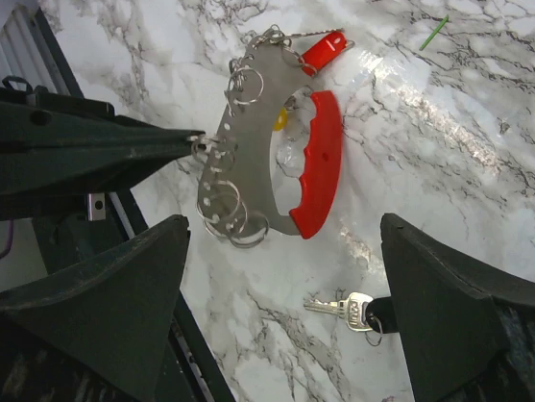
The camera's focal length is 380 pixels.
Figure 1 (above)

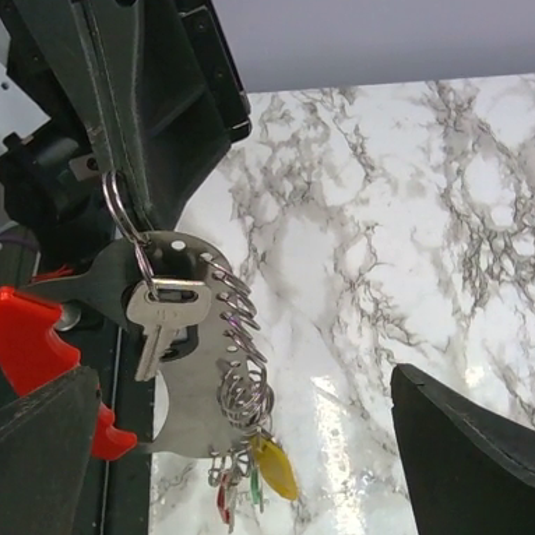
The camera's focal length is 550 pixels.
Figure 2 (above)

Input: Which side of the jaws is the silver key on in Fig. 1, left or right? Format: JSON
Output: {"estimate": "right"}
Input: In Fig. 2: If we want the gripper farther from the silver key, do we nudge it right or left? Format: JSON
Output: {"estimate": "right"}
